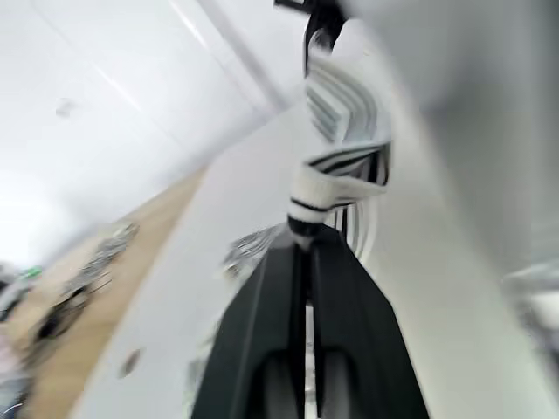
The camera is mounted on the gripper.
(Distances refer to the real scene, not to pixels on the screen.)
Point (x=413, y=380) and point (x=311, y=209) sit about 2 inches from each other.
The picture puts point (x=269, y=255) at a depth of 3 inches.
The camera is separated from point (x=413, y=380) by 2 inches.
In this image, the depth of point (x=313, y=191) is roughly 3 inches.
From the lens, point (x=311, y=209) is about 3 inches away.
